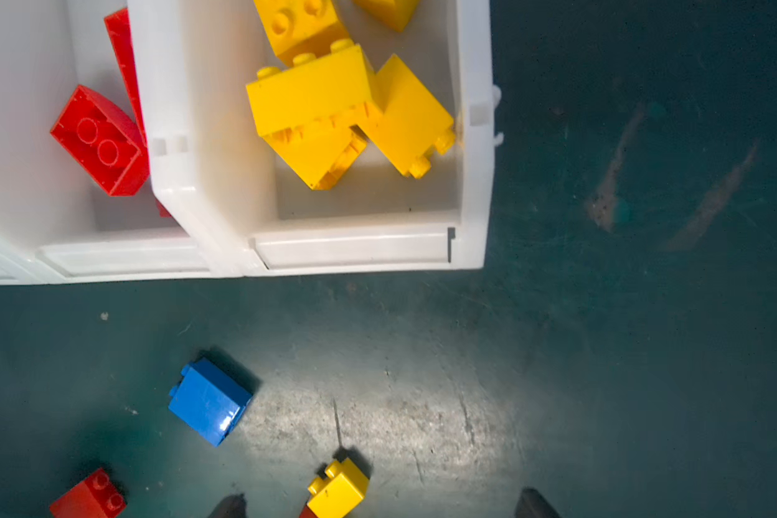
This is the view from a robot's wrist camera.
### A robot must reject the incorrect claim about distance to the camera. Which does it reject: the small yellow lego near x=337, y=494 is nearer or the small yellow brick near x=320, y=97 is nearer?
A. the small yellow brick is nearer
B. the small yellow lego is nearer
B. the small yellow lego is nearer

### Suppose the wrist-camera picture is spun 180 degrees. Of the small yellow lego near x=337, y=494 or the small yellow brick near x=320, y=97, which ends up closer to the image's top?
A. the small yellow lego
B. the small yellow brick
A. the small yellow lego

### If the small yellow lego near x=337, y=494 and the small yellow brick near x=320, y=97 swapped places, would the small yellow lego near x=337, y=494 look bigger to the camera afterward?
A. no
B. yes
B. yes

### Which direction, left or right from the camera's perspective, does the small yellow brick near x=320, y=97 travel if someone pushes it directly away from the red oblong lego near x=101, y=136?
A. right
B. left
A. right

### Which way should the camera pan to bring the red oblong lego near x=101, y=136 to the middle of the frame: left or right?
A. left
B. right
A. left

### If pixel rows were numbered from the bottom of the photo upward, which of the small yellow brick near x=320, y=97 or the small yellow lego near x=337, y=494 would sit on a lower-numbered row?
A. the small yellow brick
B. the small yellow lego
B. the small yellow lego

